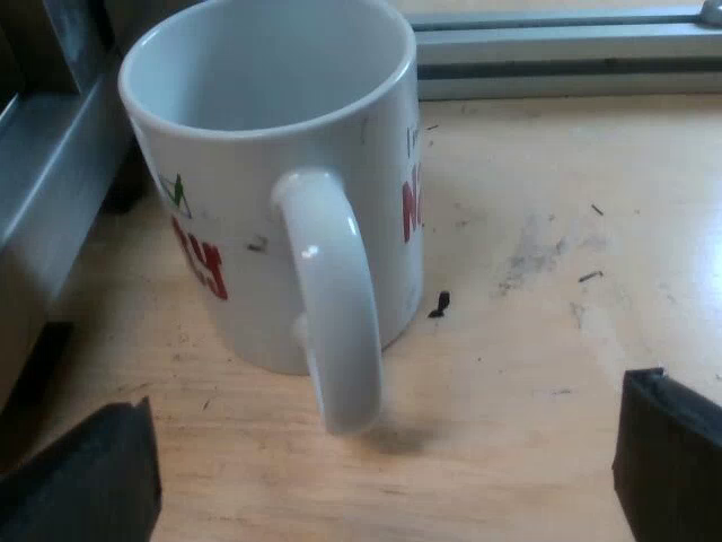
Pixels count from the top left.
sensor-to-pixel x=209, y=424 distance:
8.8 inches
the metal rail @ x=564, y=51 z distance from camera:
12.6 inches
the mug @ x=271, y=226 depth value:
7.3 inches
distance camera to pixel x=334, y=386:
6.7 inches
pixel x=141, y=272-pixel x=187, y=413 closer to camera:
pixel x=187, y=413
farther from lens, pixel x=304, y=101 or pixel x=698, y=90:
pixel x=698, y=90
